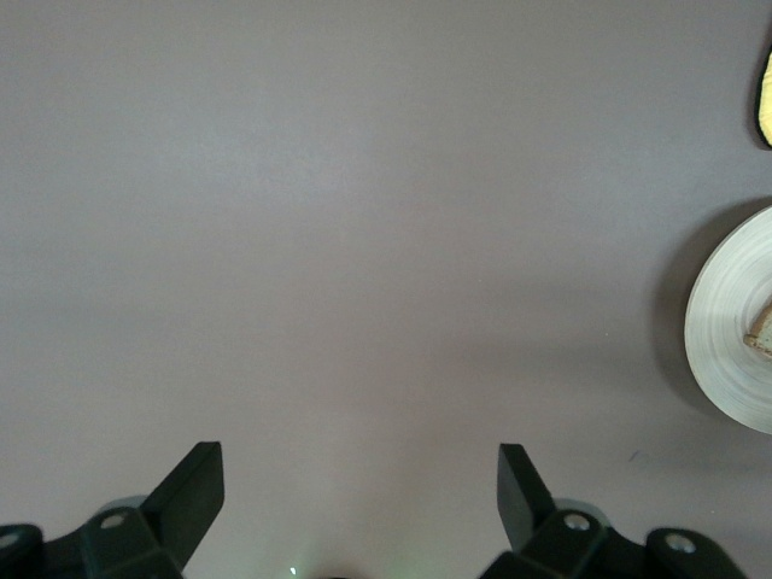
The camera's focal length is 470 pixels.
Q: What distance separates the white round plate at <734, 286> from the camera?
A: about 56.5 centimetres
